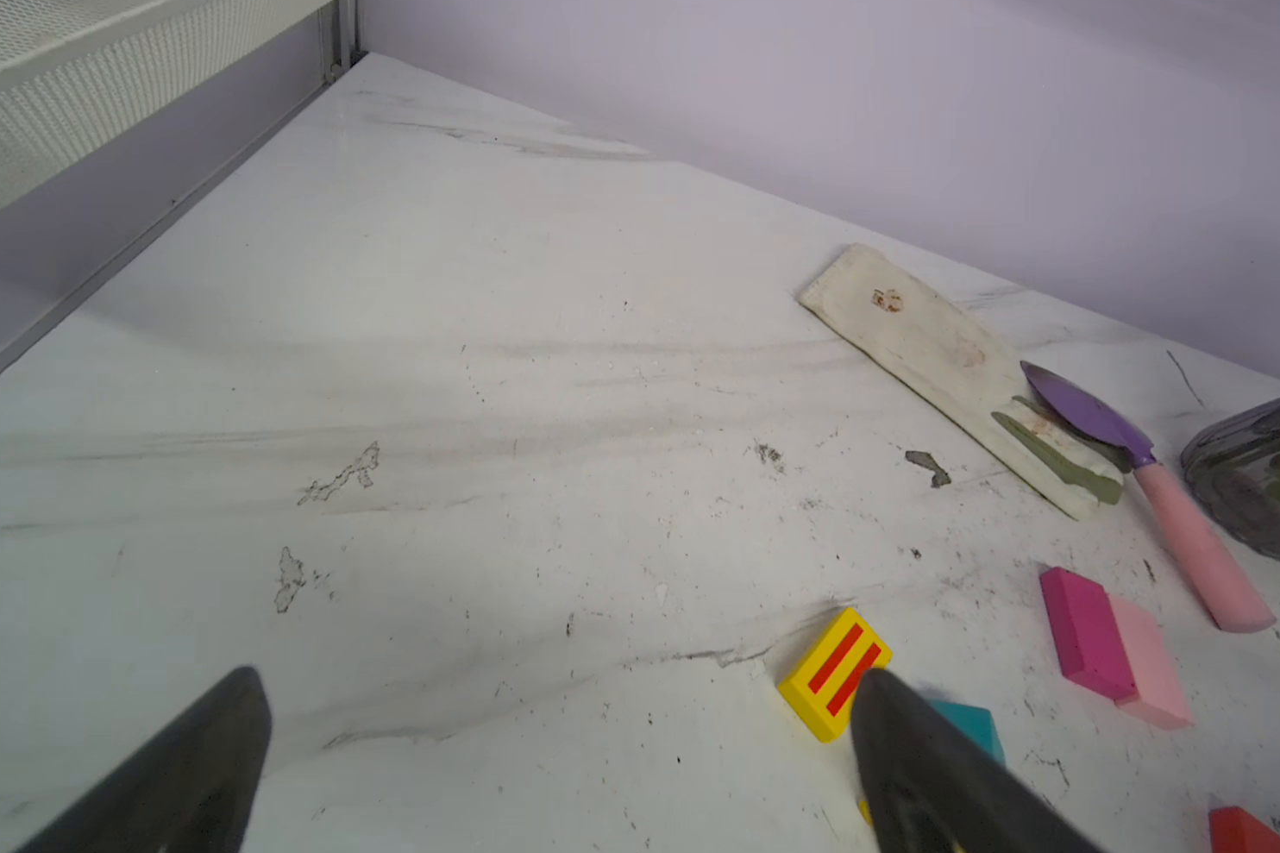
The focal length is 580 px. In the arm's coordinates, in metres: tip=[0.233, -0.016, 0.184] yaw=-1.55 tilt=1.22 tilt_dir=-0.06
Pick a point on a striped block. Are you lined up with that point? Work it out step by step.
Striped block: at (818, 691)
Going straight down, the gripper lands at: (462, 847)
Offset right in the image ≈ 0.157 m
Offset up in the image ≈ 0.054 m
Image right, in the arm's axes = (cos(yaw), sin(yaw)) = (cos(-1.55), sin(-1.55)) = (0.021, -1.000)
Image up, in the arm's axes = (-sin(yaw), cos(yaw)) = (1.000, 0.021)
Move = offset right * image right + offset up * image up = 0.157 * (0.021, -1.000) + 0.054 * (1.000, 0.021) = (0.057, -0.156) m
New position = tip + move = (0.233, -0.016) + (0.057, -0.156) = (0.290, -0.172) m
Length of the move = sqrt(0.057^2 + (-0.156)^2) = 0.166 m
Lined up (within 0.02 m)? 0.166 >= 0.02, so no
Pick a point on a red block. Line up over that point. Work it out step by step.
Red block: at (1256, 852)
Going straight down, the gripper lands at: (462, 847)
Offset right in the image ≈ 0.370 m
Offset up in the image ≈ 0.001 m
Image right, in the arm's axes = (cos(yaw), sin(yaw)) = (cos(-1.55), sin(-1.55)) = (0.021, -1.000)
Image up, in the arm's axes = (-sin(yaw), cos(yaw)) = (1.000, 0.021)
Move = offset right * image right + offset up * image up = 0.370 * (0.021, -1.000) + 0.001 * (1.000, 0.021) = (0.009, -0.370) m
New position = tip + move = (0.233, -0.016) + (0.009, -0.370) = (0.242, -0.386) m
Length of the move = sqrt(0.009^2 + (-0.370)^2) = 0.370 m
Lined up already (within 0.02 m)? 0.370 >= 0.02, so no
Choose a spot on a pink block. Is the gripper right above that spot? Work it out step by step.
Pink block: at (1094, 666)
Going straight down, the gripper lands at: (462, 847)
Offset right in the image ≈ 0.331 m
Offset up in the image ≈ 0.075 m
Image right, in the arm's axes = (cos(yaw), sin(yaw)) = (cos(-1.55), sin(-1.55)) = (0.021, -1.000)
Image up, in the arm's axes = (-sin(yaw), cos(yaw)) = (1.000, 0.021)
Move = offset right * image right + offset up * image up = 0.331 * (0.021, -1.000) + 0.075 * (1.000, 0.021) = (0.082, -0.329) m
New position = tip + move = (0.233, -0.016) + (0.082, -0.329) = (0.315, -0.345) m
Length of the move = sqrt(0.082^2 + (-0.329)^2) = 0.339 m
Lined up (within 0.02 m)? 0.339 >= 0.02, so no
